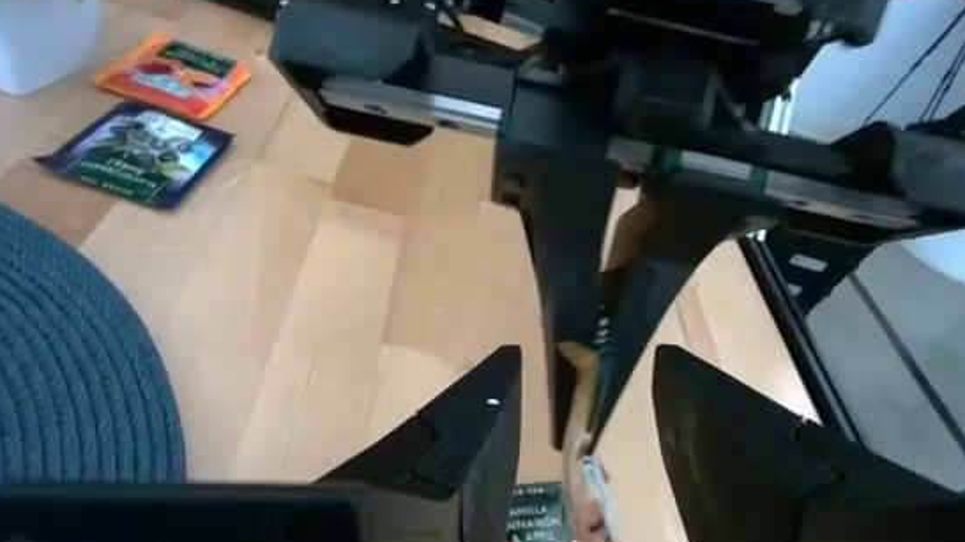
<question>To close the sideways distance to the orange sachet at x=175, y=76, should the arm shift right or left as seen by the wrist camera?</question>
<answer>left</answer>
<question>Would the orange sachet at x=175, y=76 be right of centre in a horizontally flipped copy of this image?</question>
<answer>yes</answer>
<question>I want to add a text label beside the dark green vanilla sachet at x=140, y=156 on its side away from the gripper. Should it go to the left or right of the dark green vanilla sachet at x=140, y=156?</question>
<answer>left</answer>
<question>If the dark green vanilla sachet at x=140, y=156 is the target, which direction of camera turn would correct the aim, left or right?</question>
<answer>left</answer>
